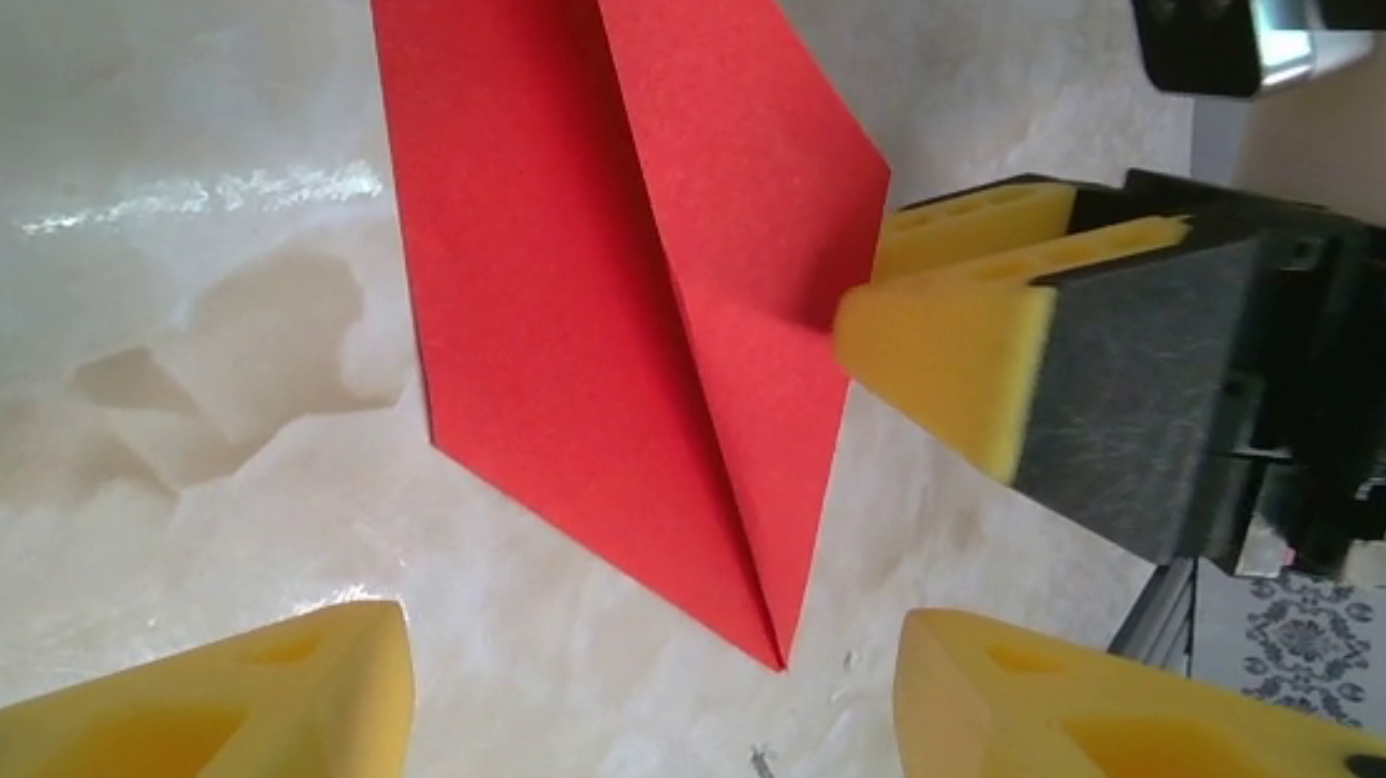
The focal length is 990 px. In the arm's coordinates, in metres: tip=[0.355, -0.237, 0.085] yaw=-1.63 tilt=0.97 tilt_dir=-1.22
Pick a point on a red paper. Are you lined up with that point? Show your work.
Red paper: at (671, 361)
Going straight down, the gripper lands at: (254, 505)
Gap right in the picture ≈ 0.090 m
Gap up in the picture ≈ 0.007 m
Picture right, in the arm's axes = (cos(yaw), sin(yaw)) = (cos(-1.63), sin(-1.63)) = (-0.059, -0.998)
Picture up, in the arm's axes = (-sin(yaw), cos(yaw)) = (0.998, -0.059)
Move = gap right × picture right + gap up × picture up = 0.090 × (-0.059, -0.998) + 0.007 × (0.998, -0.059) = (0.002, -0.090) m
Target = tip + move = (0.355, -0.237) + (0.002, -0.090) = (0.357, -0.327) m
Distance to move = √(0.002² + (-0.090)²) = 0.090 m
Lined up (within 0.02 m)? 0.090 ≥ 0.02, so no
